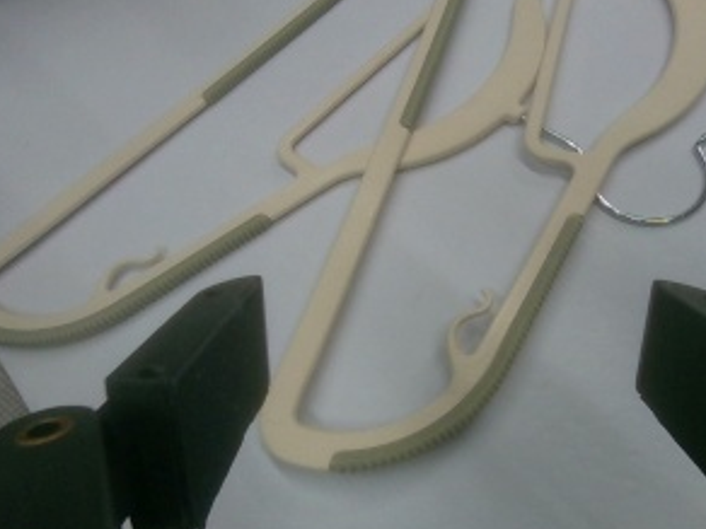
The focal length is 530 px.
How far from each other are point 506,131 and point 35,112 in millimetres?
227

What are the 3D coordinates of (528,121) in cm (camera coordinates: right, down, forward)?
(7.3, -5.9, 21.2)

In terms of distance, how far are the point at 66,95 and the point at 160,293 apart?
0.435 ft

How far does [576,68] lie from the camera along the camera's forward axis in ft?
0.73

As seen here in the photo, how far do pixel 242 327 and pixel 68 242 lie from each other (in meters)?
0.18

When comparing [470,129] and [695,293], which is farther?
[470,129]

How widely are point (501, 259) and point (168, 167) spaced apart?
0.15 meters

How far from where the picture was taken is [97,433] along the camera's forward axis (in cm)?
6.6

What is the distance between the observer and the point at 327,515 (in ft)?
0.53

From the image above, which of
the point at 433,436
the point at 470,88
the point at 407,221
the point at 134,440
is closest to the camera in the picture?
the point at 134,440

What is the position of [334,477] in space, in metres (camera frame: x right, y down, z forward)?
(-0.005, 0.068, 0.167)

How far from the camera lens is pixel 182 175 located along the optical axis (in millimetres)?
236

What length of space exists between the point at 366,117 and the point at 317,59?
4.6 centimetres

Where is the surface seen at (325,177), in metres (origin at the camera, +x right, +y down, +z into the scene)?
(-0.011, -0.036, 0.218)

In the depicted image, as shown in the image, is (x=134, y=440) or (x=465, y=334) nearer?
(x=134, y=440)

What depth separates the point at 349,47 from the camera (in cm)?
25.4

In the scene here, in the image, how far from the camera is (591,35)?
229 mm

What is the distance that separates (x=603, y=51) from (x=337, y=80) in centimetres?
12.0

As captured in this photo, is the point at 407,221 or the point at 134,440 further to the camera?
the point at 407,221

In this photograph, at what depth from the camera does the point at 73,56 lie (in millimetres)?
287

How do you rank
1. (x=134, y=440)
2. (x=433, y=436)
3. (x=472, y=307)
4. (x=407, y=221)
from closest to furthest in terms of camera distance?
(x=134, y=440) < (x=433, y=436) < (x=472, y=307) < (x=407, y=221)

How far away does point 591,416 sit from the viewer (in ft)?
0.52

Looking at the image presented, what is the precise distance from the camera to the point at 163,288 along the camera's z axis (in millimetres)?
210
